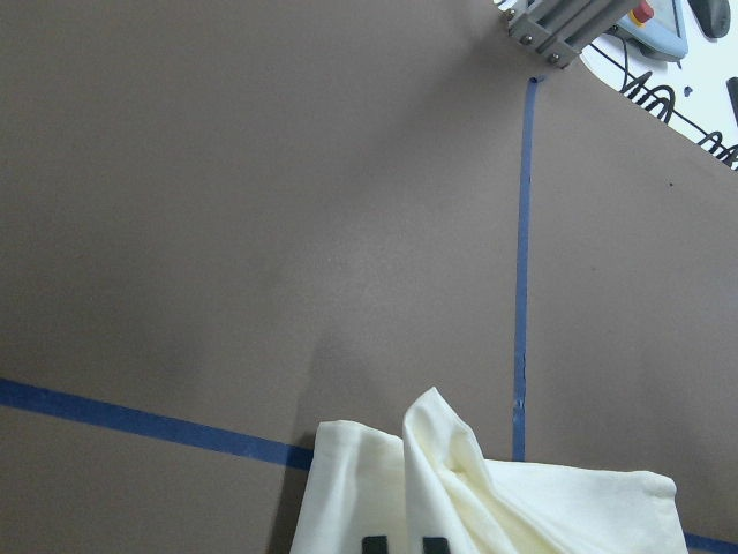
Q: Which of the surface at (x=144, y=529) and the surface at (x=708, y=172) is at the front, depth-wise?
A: The surface at (x=144, y=529)
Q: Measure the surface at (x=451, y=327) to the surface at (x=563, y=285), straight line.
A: 11.6 centimetres
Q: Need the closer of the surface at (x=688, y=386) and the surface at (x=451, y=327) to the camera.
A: The surface at (x=451, y=327)
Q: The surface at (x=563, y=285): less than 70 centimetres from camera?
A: Yes
